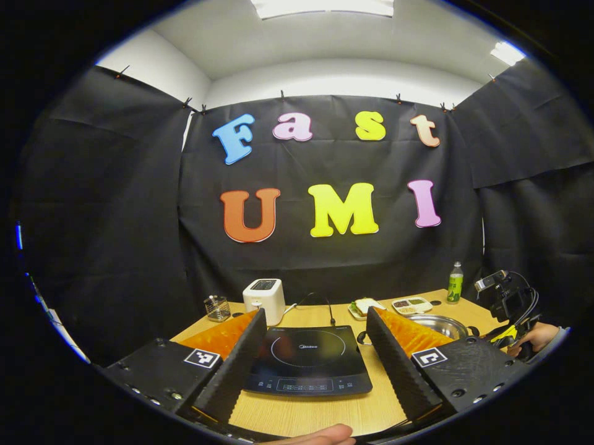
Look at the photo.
Which is the more faraway one, the point at (395, 91) or the pot near (439, 322)? -> The point at (395, 91).
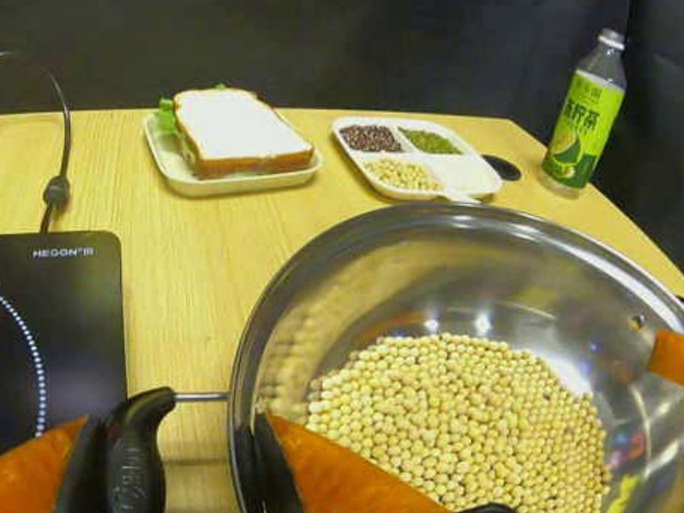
Which is the more faraway one, the steel pot near (480, 390) or the point at (467, 132)? -> The point at (467, 132).
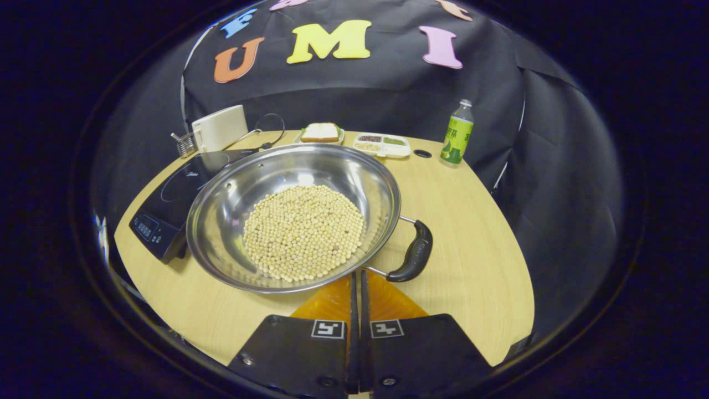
Which is the more faraway one, the point at (327, 106) or the white toaster near (220, 127)? -> The point at (327, 106).
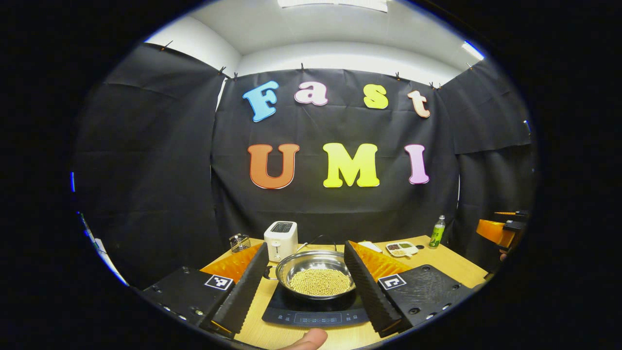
Which is the more faraway one, the pot near (316, 272) or the toaster near (280, 241)? -> The toaster.
